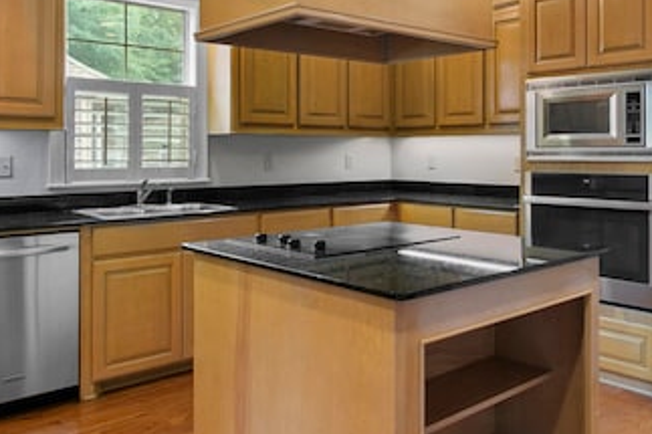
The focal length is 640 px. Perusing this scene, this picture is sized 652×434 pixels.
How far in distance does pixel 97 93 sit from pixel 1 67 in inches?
29.7

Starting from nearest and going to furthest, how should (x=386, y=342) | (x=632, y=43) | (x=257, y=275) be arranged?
(x=386, y=342), (x=257, y=275), (x=632, y=43)

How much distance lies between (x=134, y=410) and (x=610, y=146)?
9.13 ft

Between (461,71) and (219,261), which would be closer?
(219,261)

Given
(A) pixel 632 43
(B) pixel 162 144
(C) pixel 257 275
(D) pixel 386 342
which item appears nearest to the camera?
(D) pixel 386 342

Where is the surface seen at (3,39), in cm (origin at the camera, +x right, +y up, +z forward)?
(-162, 90, 319)

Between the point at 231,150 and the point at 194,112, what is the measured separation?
0.39m

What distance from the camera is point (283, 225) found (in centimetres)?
411

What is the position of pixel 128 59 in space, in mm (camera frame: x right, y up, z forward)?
(-1256, 1005, 4043)

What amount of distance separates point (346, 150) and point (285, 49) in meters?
2.86

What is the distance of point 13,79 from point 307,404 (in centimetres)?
238

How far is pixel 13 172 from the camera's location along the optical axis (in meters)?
3.61

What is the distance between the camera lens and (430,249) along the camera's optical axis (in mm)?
2289

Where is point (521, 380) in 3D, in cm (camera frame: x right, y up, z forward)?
(67, -56, 226)

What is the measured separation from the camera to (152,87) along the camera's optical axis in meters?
4.13

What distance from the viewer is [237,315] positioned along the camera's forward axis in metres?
2.17

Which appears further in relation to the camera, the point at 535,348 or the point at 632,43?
the point at 632,43

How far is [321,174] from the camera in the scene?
5.13 meters

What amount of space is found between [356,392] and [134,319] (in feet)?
6.71

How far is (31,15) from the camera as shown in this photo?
3270 mm

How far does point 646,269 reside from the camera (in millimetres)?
3310

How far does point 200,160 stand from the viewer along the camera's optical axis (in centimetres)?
436

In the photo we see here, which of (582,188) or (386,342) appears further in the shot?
(582,188)
